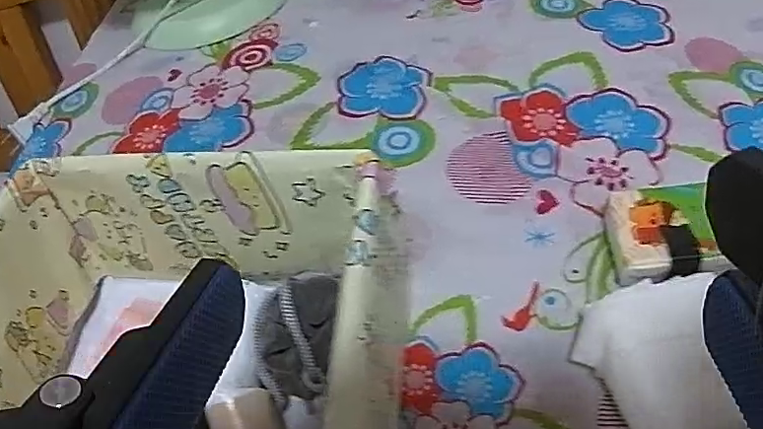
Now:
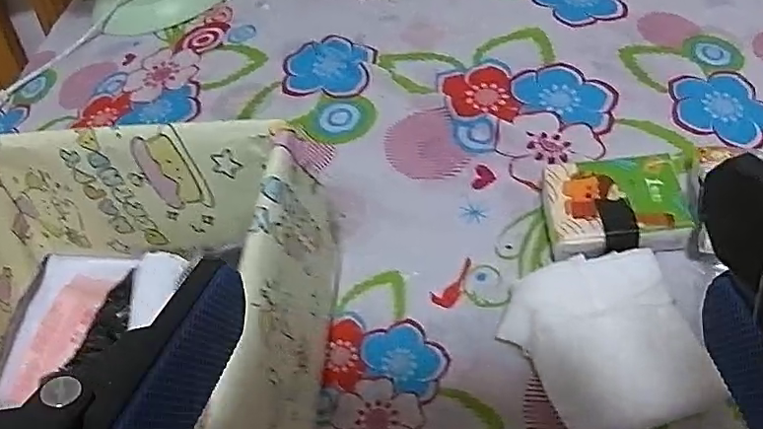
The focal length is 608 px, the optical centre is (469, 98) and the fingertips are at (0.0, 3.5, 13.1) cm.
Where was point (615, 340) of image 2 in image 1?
[682, 361]
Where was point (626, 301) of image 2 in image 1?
[692, 324]
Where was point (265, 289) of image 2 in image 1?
[367, 322]
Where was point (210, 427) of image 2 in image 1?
out of view
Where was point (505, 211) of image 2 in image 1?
[569, 235]
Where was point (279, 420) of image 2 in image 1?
out of view
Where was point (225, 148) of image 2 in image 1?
[307, 177]
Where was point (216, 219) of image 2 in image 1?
[291, 246]
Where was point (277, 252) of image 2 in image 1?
[374, 285]
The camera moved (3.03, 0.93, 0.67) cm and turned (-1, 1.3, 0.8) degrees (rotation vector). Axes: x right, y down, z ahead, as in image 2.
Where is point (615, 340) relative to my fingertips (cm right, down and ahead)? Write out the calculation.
Same point in image 1: (682, 361)
Lens distortion: too large to triangulate
Depth: about 23.9 cm
Right of the camera: about 6.2 cm
Down from the camera: about 10.3 cm
Offset = (right, down, depth) - fingertips = (6.2, 10.3, 23.9) - (0.0, 3.5, 13.1) = (6.2, 6.8, 10.8) cm
Would the fingertips close on that exact spot? no
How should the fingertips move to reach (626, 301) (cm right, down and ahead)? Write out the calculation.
Same point in image 1: (692, 324)
Lens distortion: too large to triangulate
Depth: about 25.7 cm
Right of the camera: about 7.1 cm
Down from the camera: about 9.1 cm
Offset = (right, down, depth) - fingertips = (7.1, 9.1, 25.7) - (0.0, 3.5, 13.1) = (7.1, 5.6, 12.6) cm
Would the fingertips close on that exact spot? no
